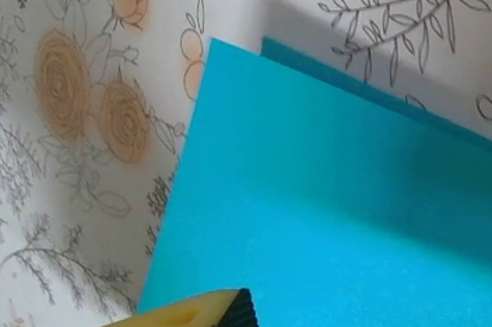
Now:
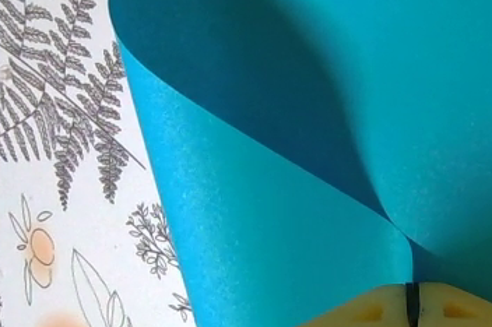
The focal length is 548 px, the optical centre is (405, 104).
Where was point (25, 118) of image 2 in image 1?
out of view
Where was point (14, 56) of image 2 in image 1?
out of view
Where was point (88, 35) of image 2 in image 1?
out of view
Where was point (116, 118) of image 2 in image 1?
out of view
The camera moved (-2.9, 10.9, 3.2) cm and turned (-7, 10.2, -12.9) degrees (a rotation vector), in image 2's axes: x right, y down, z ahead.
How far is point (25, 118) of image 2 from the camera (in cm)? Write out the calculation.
In image 1: out of view, so can't triangulate
Depth ≈ 14.8 cm
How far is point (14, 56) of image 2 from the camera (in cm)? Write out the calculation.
In image 1: out of view, so can't triangulate
Depth ≈ 14.7 cm
